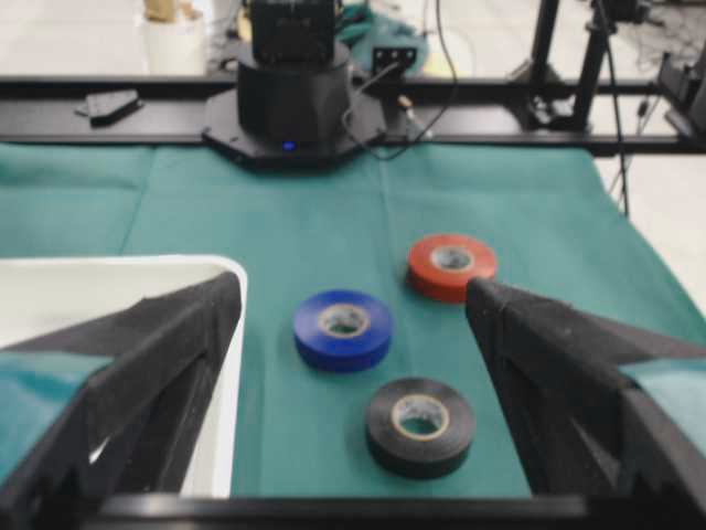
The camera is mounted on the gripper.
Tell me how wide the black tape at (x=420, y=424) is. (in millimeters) Probably around 69 mm.
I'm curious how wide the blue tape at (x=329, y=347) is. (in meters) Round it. Probably around 0.07 m.
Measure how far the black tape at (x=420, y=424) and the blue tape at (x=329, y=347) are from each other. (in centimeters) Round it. Somewhere around 8 cm.
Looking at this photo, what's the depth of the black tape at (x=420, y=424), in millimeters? It's 473 mm away.
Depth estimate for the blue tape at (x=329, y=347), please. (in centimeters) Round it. 50 cm from the camera.
